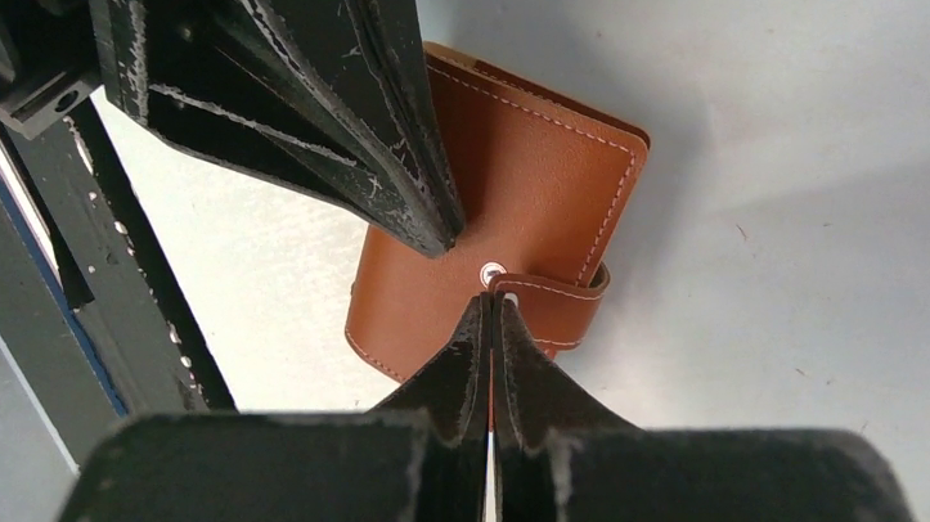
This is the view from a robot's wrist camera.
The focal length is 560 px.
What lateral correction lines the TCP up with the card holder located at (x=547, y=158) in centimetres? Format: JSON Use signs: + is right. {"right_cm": 1.5}
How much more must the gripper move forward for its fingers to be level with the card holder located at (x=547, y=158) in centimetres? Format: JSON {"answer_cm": 2.8}
